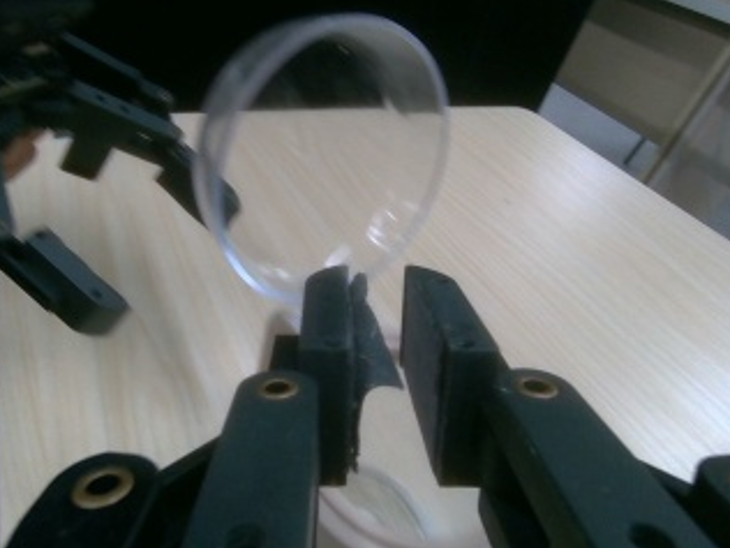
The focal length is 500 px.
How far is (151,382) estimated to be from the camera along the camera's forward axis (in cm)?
24.2

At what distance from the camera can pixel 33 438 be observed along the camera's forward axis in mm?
207

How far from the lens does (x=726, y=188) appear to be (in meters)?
1.153

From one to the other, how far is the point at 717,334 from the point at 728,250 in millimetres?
141

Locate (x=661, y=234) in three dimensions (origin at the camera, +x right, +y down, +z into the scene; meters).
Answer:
(0.267, -0.036, 0.471)

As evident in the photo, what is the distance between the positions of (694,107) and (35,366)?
1354 millimetres

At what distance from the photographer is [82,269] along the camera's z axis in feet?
0.542

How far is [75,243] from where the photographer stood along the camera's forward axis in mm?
295

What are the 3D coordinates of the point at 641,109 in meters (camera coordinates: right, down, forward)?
(0.671, -0.401, 1.269)

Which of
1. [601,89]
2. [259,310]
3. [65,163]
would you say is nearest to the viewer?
[65,163]

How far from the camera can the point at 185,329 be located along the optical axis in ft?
0.892

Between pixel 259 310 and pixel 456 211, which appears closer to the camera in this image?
pixel 259 310

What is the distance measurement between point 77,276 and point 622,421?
0.286m

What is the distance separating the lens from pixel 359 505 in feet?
0.723

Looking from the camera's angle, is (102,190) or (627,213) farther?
(627,213)

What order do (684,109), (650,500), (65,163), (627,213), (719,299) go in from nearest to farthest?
(650,500), (65,163), (719,299), (627,213), (684,109)

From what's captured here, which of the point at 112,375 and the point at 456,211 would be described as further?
the point at 456,211

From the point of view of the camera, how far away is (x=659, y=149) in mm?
1246

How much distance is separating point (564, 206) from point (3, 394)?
0.445 metres

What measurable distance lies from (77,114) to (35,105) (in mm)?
16

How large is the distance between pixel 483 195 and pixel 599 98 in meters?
1.114

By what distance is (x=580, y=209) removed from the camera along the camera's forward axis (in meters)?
0.474

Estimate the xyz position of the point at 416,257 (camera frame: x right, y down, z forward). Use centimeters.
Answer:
(3.7, -1.2, 36.5)
